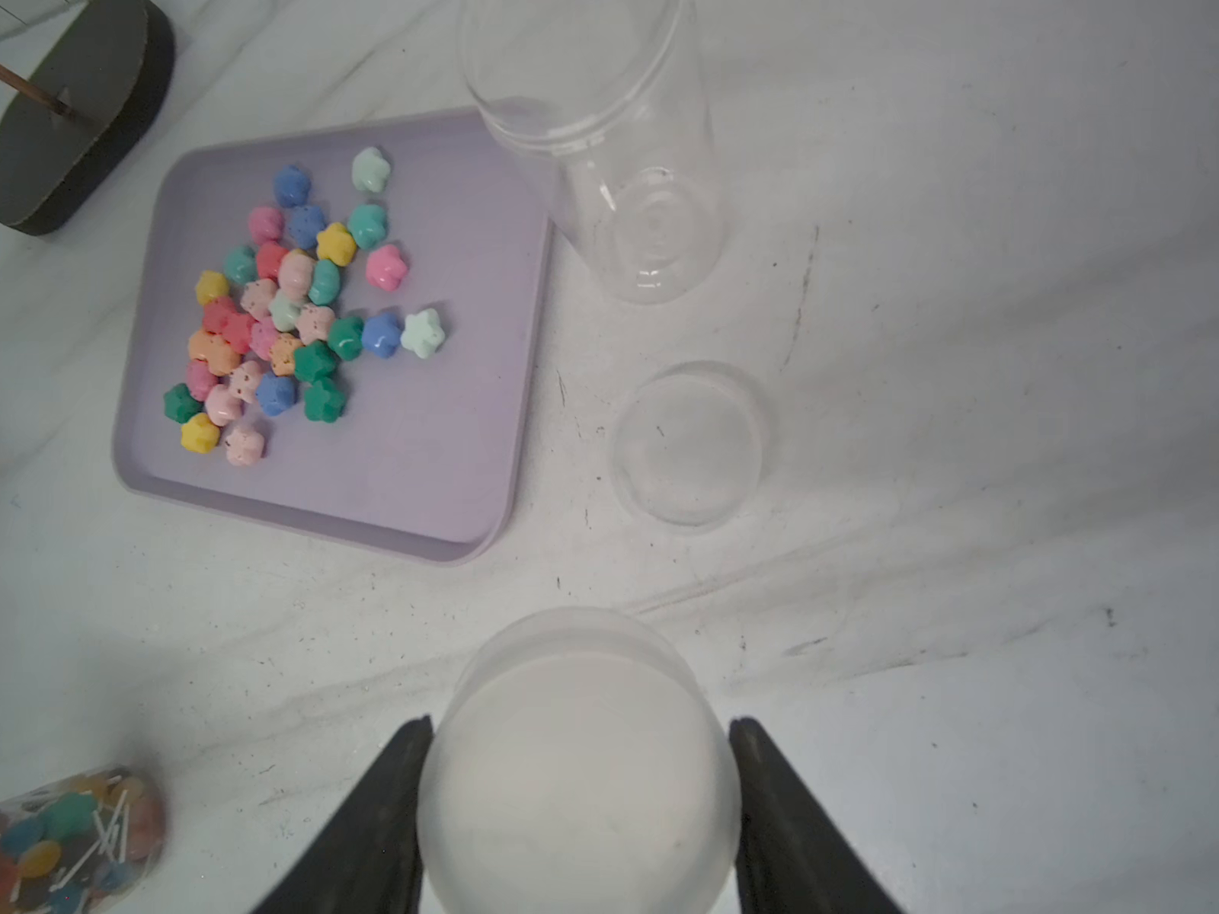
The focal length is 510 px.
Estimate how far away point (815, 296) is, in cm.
21.5
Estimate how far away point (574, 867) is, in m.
0.08
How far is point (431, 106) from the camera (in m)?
0.30
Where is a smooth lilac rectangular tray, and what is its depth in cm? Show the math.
Location: (421, 473)
Edge pixels: (301, 530), (376, 122)
Size in pixels = sqrt((376 - 301)^2 + (530 - 122)^2) = 415 px
True size: about 23.0 cm
Distance = focal length * true size / size in pixels = 510 * 23.0 / 415 = 28.3 cm
